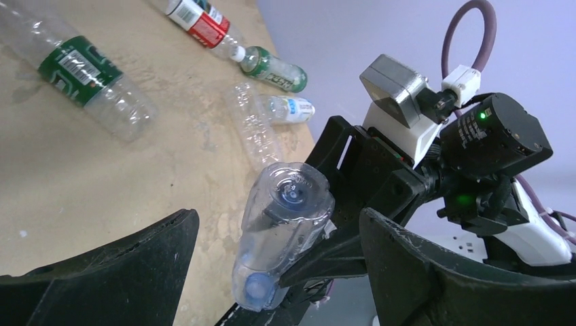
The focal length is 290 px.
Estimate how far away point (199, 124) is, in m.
0.50
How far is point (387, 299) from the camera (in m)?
0.10
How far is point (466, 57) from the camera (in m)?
0.61
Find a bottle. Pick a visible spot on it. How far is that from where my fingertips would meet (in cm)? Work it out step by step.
Where the fingertips would meet: at (277, 213), depth ≈ 14.8 cm
Bottle: at (75, 67), depth ≈ 31.7 cm
Forward = object depth - fingertip depth = 31.7 - 14.8 = 16.9 cm
Right of the fingertips ≈ -23.0 cm
Down from the fingertips ≈ -13.2 cm
Straight-line distance = √(forward² + right² + down²) = √(16.9² + (-23.0)² + (-13.2)²) = 31.4 cm
